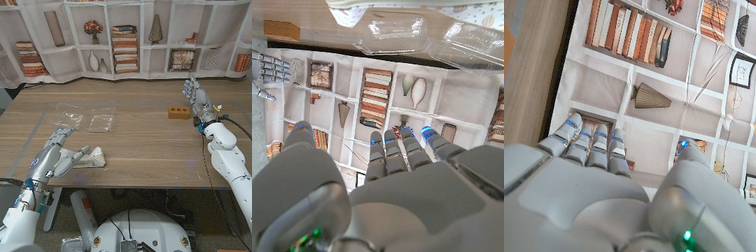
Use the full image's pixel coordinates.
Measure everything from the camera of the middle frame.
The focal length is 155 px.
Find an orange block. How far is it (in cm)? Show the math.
Position in the image: (283, 29)
Opposite edges: (263, 29), (300, 33)
Apparent size = √((300 − 263)² + (33 − 29)²) = 37 px
Physical size ≈ 11.5 cm
Depth = focal length × physical size / apparent size = 155 × 11.5 / 37 = 48.2 cm
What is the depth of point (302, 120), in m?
0.940
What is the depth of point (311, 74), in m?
0.859
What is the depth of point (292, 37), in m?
0.498
